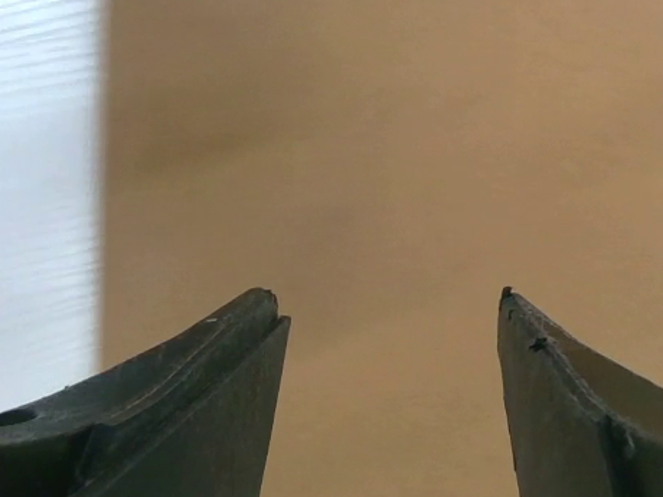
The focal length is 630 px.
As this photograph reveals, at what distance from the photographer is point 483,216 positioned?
27.7 cm

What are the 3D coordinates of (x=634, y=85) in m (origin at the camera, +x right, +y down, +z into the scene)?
(0.142, -0.076, 0.275)

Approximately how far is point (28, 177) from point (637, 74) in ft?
0.845

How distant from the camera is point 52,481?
61 millimetres

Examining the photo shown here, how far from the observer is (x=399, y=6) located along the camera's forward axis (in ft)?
0.782

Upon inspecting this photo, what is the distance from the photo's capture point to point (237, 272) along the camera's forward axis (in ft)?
0.849

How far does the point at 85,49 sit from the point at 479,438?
0.823 ft

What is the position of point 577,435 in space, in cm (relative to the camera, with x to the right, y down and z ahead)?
(3.0, 2.3, 7.4)

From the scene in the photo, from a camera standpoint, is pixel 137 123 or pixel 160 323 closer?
pixel 137 123

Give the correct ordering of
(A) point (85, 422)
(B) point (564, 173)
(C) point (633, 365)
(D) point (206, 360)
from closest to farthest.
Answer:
(A) point (85, 422)
(D) point (206, 360)
(B) point (564, 173)
(C) point (633, 365)

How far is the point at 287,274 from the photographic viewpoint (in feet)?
0.866

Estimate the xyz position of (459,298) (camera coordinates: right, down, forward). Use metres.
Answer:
(0.060, 0.024, 0.288)

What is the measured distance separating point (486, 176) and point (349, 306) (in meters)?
0.083

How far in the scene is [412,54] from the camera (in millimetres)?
246

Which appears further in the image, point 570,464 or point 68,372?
point 68,372

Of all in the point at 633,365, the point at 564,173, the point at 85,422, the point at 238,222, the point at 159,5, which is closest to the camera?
the point at 85,422

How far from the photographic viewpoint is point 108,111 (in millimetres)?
228

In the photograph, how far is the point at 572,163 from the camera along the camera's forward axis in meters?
0.280

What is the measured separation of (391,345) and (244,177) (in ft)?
0.337

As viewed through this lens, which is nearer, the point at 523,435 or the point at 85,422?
the point at 85,422

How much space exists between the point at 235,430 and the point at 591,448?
0.220 ft

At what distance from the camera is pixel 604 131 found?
10.98 inches

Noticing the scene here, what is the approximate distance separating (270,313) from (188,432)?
0.049 m
